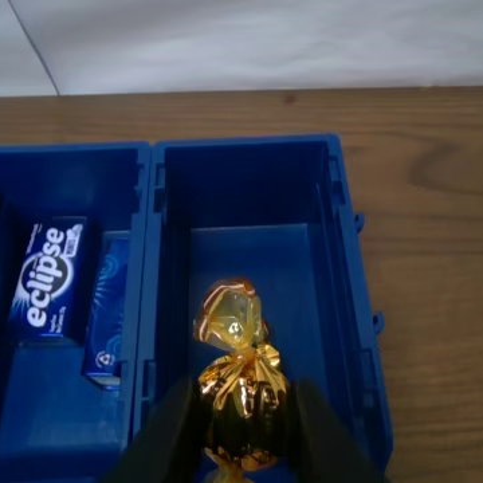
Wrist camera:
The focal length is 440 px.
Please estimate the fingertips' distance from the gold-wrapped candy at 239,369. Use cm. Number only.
0.8
